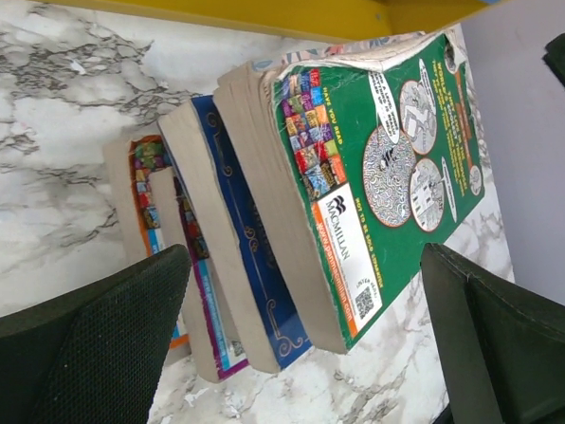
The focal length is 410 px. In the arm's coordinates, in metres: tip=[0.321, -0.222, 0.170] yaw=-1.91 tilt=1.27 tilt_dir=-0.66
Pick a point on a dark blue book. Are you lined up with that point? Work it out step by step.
Dark blue book: at (246, 253)
Where the gripper would land if lowered straight down: (128, 276)
Offset right in the image ~ 0.019 m
Offset up in the image ~ 0.008 m
Image right, in the arm's axes = (cos(yaw), sin(yaw)) = (cos(-1.91), sin(-1.91)) = (-0.333, -0.943)
Image up, in the arm's axes = (-sin(yaw), cos(yaw)) = (0.943, -0.333)
Move = offset right * image right + offset up * image up = 0.019 * (-0.333, -0.943) + 0.008 * (0.943, -0.333) = (0.001, -0.021) m
Goal = tip + move = (0.321, -0.222) + (0.001, -0.021) = (0.322, -0.243) m
Distance to move = sqrt(0.001**2 + (-0.021)**2) = 0.021 m
Lined up (within 0.02 m)? 0.021 >= 0.02, so no
